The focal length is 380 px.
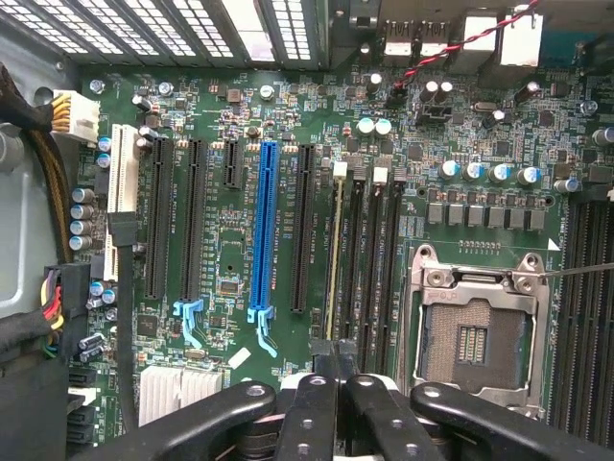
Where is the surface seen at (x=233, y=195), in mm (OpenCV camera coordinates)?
(-41, -22, 214)

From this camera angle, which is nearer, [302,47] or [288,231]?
[302,47]

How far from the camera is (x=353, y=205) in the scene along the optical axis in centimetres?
20.5

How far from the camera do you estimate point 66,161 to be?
0.212m

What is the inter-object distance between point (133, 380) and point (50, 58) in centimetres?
18.7

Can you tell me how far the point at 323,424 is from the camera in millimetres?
84

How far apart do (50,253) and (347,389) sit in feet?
0.636

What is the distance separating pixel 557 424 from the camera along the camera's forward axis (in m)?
0.199

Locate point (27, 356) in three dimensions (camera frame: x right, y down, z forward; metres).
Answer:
(-0.140, 0.061, 0.188)

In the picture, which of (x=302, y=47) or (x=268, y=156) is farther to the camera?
(x=268, y=156)

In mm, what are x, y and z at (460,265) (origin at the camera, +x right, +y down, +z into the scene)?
(83, 16, 202)

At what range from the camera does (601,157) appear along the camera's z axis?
197 mm

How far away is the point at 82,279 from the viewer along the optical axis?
8.42 inches

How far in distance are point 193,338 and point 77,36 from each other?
164 millimetres

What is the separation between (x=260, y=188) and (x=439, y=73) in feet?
0.377

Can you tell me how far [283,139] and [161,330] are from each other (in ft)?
0.429

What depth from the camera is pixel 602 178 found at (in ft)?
0.630

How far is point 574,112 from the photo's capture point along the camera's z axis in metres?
0.198

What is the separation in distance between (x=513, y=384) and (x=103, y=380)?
23.4 centimetres

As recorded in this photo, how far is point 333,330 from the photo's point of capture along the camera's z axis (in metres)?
0.209
